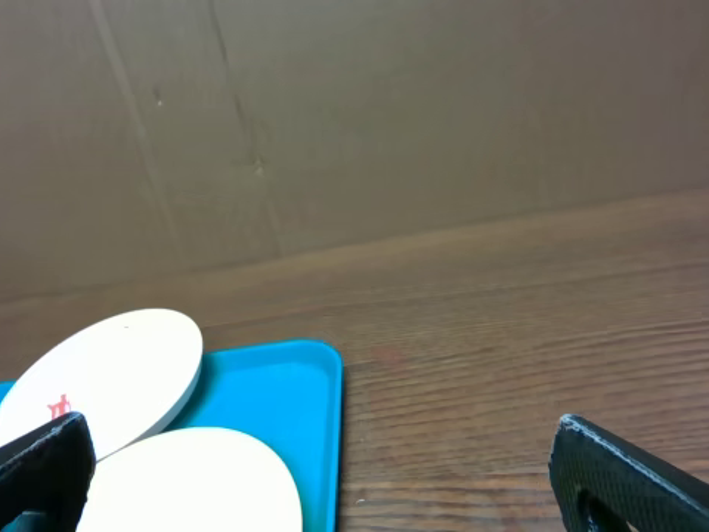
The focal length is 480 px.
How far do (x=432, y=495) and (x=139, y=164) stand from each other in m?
0.536

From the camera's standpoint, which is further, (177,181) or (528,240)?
(177,181)

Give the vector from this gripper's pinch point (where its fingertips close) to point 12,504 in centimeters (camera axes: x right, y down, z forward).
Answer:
(-4.4, 0.2, -2.6)

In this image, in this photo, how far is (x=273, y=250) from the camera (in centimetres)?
65.4

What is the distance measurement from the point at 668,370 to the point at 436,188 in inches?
13.07

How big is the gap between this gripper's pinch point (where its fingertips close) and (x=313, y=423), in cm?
27.5

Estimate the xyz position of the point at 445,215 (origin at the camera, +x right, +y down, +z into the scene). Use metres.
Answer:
(0.114, -0.064, 0.617)

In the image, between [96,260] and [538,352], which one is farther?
[96,260]

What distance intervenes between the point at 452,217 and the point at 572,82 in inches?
7.79

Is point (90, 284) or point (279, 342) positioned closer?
point (279, 342)

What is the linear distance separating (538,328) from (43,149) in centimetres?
63.9

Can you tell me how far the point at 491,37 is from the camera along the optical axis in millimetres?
527

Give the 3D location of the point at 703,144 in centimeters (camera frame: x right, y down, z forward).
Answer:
(39.0, -13.7, 56.2)

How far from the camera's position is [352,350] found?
42.7 cm

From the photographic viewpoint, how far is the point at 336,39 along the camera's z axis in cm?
53.6

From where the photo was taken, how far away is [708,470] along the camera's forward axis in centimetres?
26.9

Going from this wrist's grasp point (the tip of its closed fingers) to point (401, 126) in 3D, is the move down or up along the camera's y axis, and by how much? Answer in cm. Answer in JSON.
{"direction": "up", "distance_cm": 20.0}

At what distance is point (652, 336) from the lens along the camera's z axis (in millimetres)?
369

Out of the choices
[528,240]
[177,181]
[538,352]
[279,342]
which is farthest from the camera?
[177,181]

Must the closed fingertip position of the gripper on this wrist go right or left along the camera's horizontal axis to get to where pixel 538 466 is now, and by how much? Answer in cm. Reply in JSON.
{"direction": "right", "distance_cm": 11.5}

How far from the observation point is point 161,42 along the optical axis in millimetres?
546

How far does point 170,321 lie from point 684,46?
1.965 feet

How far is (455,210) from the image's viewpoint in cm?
61.3

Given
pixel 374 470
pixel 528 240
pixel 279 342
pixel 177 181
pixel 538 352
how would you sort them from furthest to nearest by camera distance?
pixel 177 181
pixel 528 240
pixel 279 342
pixel 538 352
pixel 374 470

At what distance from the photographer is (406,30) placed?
0.529 m

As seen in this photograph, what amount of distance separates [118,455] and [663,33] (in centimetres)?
64.5

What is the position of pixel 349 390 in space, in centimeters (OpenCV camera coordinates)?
(-0.5, 9.9, 38.2)
